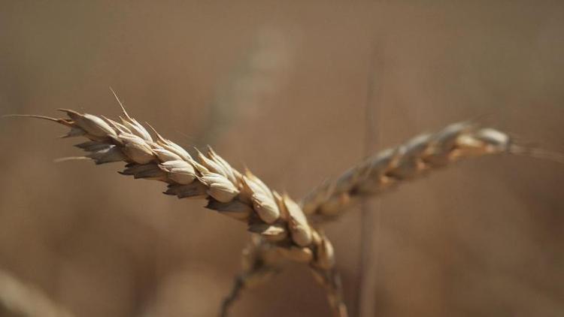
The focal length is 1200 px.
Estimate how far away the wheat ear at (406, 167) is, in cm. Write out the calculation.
Endpoints: (303, 211), (502, 131)
Real size ~ 5.2 cm
Size in the image = sqrt((502 - 303)**2 + (211 - 131)**2) = 214 px
Distance from the camera = focal length * real size / size in the image = 1200 * 5.2 / 214 = 29.2 cm
